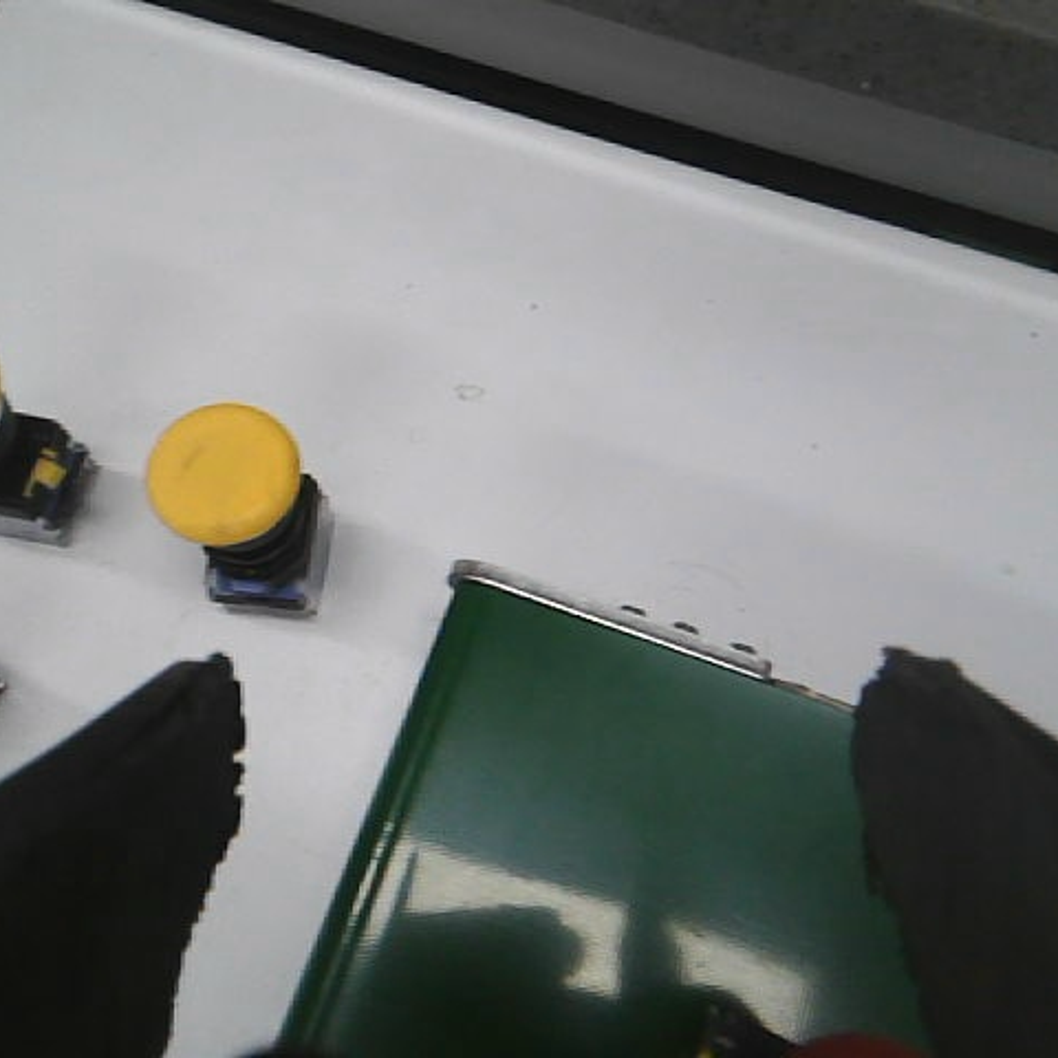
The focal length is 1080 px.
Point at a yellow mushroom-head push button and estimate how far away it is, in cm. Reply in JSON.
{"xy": [225, 479], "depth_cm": 26.5}
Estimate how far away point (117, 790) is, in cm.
9.4
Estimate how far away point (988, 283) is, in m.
0.382
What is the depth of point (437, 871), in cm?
23.6
